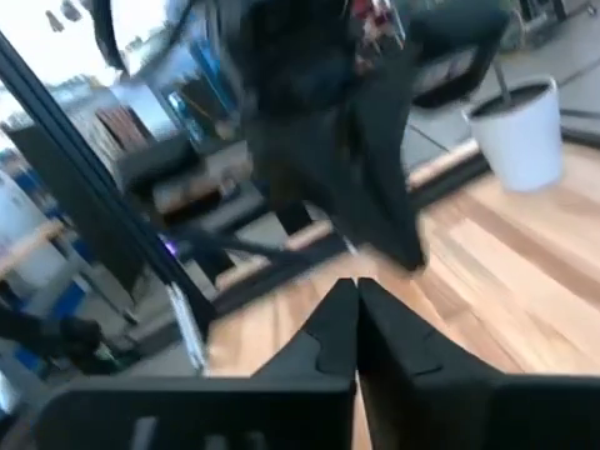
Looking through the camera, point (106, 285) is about 139 inches away.
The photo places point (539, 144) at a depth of 23 inches.
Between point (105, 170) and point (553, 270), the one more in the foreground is point (553, 270).
